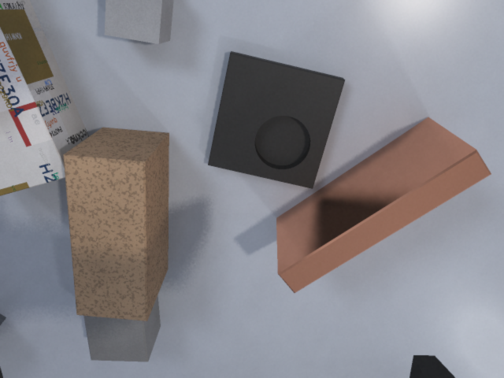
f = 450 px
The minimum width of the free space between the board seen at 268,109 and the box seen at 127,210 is 2.4 cm.
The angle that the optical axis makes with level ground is 68°.
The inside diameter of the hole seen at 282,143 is 3.1 cm.
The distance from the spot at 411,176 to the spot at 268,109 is 8.3 cm.
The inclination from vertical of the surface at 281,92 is 90°.
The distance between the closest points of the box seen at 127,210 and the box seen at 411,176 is 6.7 cm.
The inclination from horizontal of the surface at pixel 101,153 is 90°.
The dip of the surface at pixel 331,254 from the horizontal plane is 0°.
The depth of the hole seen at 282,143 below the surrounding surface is 0.7 cm.
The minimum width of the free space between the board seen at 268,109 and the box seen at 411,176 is 0.6 cm.
